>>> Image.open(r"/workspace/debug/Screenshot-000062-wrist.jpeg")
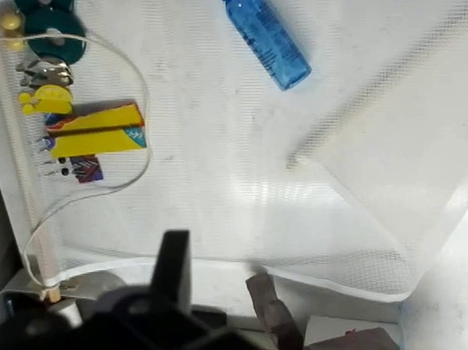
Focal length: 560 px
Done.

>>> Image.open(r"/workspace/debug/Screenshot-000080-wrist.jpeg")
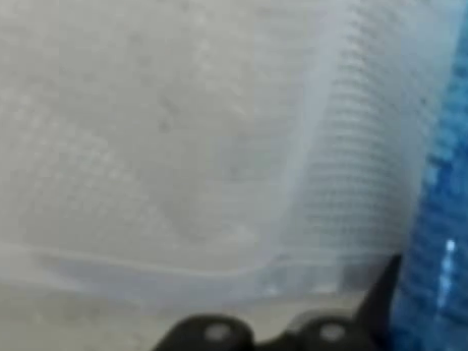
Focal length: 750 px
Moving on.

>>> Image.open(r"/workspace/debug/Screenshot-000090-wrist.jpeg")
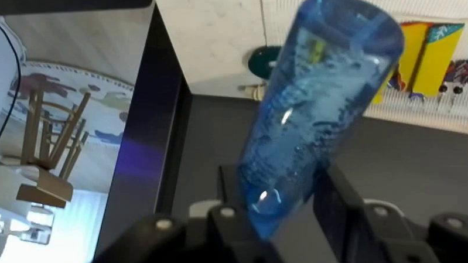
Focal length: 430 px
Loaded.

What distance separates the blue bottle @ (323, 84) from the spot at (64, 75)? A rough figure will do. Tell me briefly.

Best guess: 274 centimetres.

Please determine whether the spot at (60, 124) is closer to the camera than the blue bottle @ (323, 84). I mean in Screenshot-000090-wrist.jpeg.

no

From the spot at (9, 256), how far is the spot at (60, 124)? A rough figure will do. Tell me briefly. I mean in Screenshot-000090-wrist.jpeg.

Best guess: 152 centimetres.

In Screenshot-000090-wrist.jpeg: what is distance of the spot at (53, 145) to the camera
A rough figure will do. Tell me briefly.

About 373 centimetres from the camera.

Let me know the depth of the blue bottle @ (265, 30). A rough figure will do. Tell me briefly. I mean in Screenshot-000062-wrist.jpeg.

Approximately 45 centimetres.

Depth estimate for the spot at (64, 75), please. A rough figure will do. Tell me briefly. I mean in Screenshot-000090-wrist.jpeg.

Roughly 262 centimetres from the viewpoint.

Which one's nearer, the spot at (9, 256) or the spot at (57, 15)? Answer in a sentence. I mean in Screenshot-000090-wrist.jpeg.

That's the spot at (57, 15).

